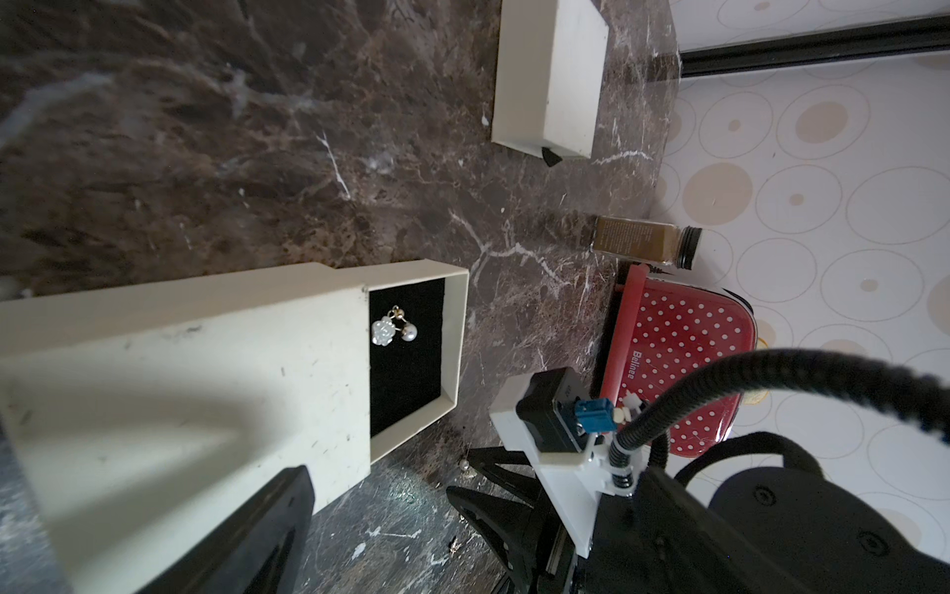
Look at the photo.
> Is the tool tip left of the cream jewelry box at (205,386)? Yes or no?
no
